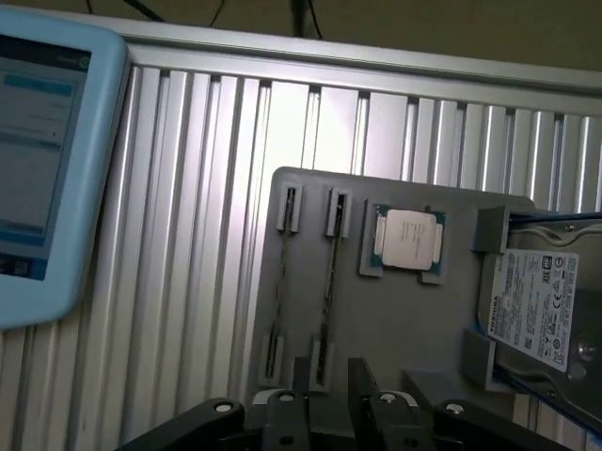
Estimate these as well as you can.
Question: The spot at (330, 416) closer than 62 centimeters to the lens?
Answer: Yes

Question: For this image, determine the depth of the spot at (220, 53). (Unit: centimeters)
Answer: 30.2 centimeters

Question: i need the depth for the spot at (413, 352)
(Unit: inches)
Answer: 11.2 inches

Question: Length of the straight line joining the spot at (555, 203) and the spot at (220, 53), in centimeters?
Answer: 30.0 centimeters

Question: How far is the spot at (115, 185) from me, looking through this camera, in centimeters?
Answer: 28.8 centimeters

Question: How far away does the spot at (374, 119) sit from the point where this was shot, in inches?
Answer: 11.7 inches

